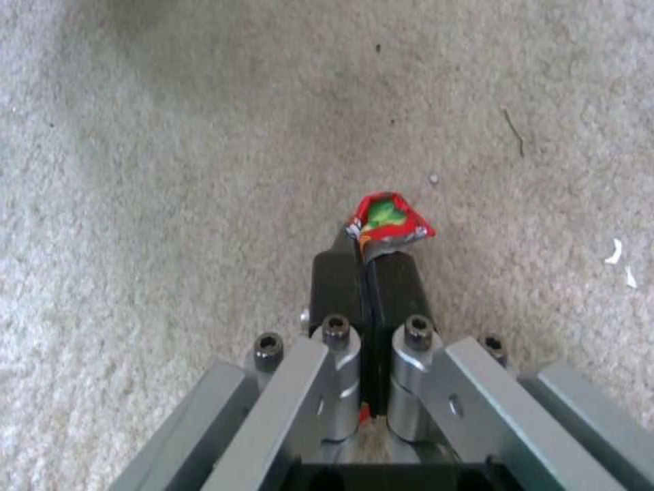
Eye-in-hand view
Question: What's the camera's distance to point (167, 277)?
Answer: Point (167, 277) sits about 14.4 cm away.

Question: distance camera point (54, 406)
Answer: Depth: 14.0 cm.

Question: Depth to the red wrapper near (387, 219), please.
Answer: The depth is 12.4 cm.

